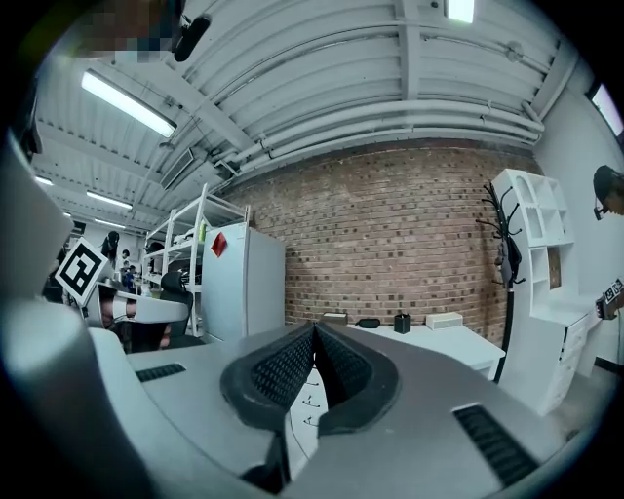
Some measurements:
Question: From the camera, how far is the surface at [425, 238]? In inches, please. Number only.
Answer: 41.4

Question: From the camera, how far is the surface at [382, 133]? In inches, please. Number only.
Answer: 45.4

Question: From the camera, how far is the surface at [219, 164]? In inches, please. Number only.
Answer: 63.7

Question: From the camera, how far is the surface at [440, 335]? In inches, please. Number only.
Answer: 27.4

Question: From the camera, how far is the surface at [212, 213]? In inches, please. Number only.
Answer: 58.8

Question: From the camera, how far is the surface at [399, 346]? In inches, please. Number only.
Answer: 2.8

